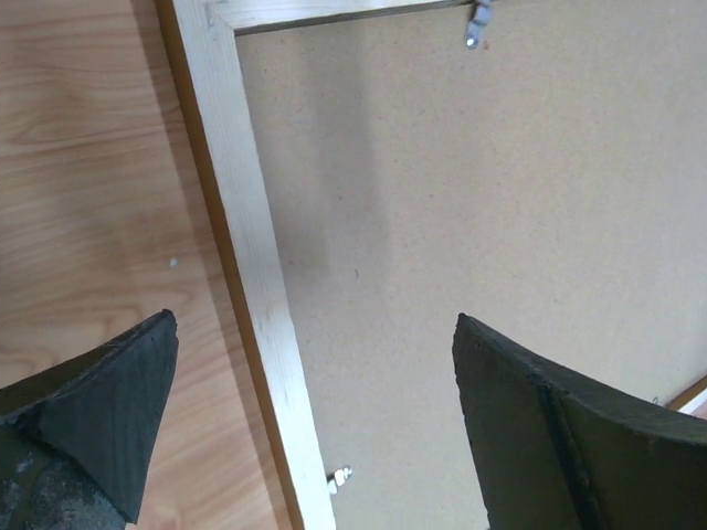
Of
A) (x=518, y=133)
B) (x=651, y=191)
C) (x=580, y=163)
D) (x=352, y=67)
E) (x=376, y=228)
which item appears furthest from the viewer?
(x=651, y=191)

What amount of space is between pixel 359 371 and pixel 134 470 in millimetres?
121

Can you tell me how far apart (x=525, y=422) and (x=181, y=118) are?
0.129m

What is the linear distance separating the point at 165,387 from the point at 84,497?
48 mm

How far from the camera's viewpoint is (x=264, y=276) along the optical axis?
6.64 inches

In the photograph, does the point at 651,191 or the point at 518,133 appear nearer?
the point at 518,133

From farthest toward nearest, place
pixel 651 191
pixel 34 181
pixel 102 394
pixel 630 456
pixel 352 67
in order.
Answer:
pixel 651 191 > pixel 352 67 > pixel 34 181 > pixel 102 394 > pixel 630 456

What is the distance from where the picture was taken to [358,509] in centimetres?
24.8

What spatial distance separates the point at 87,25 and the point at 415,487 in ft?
0.857

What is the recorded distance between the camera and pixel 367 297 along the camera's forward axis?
0.208 meters

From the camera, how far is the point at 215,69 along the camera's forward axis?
13.7cm

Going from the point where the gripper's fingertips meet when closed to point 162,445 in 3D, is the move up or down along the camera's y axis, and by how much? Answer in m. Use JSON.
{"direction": "down", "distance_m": 0.050}

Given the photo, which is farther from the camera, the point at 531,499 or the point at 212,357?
the point at 212,357

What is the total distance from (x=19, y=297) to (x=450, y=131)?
0.565ft

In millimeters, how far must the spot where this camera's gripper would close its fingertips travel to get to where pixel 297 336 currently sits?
46

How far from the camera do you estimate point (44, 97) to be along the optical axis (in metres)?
0.127

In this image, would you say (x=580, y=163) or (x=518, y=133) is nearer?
(x=518, y=133)

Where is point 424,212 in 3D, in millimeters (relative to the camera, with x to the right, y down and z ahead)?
(31, -23, 212)

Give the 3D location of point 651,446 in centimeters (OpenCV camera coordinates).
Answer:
(3.9, 2.4, 6.5)

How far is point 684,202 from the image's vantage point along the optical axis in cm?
33.6

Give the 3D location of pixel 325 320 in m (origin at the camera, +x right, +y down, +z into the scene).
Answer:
(-0.012, 0.023, 0.200)

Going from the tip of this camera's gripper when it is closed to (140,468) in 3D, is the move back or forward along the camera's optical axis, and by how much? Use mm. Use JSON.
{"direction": "back", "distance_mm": 35}

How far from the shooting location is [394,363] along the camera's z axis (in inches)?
9.00

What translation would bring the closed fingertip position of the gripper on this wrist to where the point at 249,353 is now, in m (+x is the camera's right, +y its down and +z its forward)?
(-0.028, 0.016, 0.033)

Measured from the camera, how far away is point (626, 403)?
0.088m

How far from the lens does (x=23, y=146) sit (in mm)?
127

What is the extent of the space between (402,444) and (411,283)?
9.1cm
